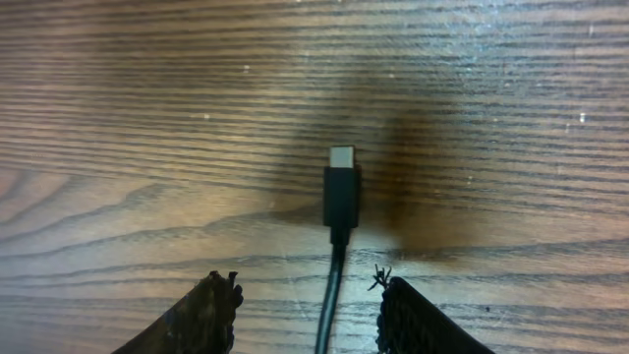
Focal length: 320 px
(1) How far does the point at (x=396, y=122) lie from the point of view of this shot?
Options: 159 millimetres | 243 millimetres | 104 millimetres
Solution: 104 millimetres
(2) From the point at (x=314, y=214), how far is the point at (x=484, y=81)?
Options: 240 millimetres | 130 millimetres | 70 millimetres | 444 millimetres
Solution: 70 millimetres
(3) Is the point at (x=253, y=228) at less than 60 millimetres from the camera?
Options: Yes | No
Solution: No
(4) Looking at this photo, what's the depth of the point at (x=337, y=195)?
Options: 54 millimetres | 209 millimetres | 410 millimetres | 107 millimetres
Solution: 107 millimetres
